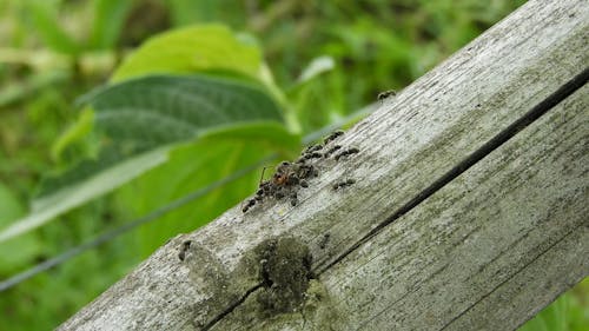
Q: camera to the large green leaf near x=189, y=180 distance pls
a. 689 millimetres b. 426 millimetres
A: b
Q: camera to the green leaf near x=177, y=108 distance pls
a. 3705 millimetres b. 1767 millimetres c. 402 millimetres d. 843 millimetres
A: c
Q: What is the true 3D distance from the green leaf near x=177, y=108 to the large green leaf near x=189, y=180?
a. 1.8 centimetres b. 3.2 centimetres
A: b
